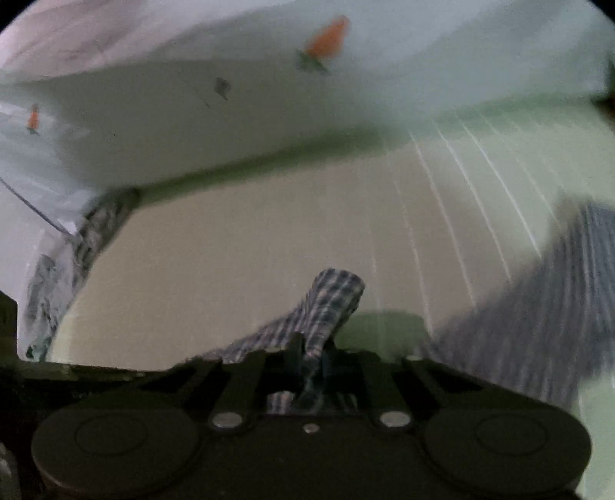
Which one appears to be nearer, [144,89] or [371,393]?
[371,393]

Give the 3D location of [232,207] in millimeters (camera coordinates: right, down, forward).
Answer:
(-107, -77, 356)

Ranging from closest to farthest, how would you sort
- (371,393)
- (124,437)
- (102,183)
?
1. (124,437)
2. (371,393)
3. (102,183)

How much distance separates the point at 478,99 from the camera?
0.916 feet

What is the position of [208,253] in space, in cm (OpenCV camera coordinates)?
(-12.8, -1.6, 32.4)

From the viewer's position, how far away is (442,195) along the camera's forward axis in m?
0.254

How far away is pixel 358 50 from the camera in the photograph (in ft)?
0.785

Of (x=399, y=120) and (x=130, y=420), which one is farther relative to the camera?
(x=399, y=120)

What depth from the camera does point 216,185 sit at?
404 millimetres

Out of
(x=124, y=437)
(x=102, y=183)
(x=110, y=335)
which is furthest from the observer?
(x=102, y=183)

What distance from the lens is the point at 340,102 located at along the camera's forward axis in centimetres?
30.5

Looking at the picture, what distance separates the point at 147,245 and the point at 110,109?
0.223 meters

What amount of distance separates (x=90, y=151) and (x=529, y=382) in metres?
0.661

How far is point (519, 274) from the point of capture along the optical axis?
0.187 metres

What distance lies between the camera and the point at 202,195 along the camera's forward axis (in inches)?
15.94

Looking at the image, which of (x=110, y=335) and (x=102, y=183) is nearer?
(x=110, y=335)

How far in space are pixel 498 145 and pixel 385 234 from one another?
0.190 metres

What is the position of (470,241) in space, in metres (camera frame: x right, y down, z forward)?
(0.133, -0.022, 0.219)

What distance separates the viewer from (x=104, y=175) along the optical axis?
0.447 meters

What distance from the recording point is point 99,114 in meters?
0.283

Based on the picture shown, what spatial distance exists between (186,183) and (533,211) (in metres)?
0.509

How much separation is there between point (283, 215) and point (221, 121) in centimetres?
16.6

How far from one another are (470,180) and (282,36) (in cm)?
24.7
